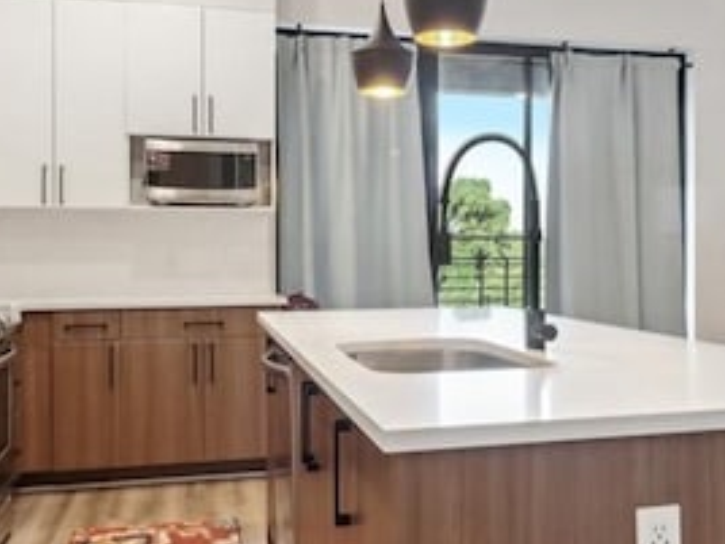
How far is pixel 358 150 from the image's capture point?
17.0ft

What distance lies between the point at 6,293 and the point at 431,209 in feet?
8.16

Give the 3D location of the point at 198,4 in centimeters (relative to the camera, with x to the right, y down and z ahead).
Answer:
(-85, -140, 454)

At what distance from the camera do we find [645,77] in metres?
5.66

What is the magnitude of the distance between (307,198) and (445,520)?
155 inches

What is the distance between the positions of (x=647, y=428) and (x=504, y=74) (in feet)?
15.0

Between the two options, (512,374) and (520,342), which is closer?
(512,374)

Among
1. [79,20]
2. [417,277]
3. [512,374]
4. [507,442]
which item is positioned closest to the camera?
[507,442]

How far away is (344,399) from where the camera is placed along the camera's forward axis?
4.76ft

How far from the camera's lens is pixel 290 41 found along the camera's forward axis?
509 centimetres

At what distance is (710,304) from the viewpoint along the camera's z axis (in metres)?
5.71

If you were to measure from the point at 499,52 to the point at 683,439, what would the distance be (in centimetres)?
455

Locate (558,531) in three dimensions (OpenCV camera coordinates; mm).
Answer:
(304, 399, 1296)

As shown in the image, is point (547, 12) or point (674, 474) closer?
point (674, 474)

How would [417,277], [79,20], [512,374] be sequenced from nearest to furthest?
1. [512,374]
2. [79,20]
3. [417,277]

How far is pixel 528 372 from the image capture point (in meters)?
1.74

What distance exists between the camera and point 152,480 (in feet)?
14.1

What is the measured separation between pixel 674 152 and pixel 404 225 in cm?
198

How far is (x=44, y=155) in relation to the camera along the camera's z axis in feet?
14.2

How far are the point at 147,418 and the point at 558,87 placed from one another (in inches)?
130

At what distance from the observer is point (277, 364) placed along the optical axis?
2855mm

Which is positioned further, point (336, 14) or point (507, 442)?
point (336, 14)

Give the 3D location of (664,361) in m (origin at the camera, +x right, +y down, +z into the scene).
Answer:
(0.67, 0.20, 1.87)
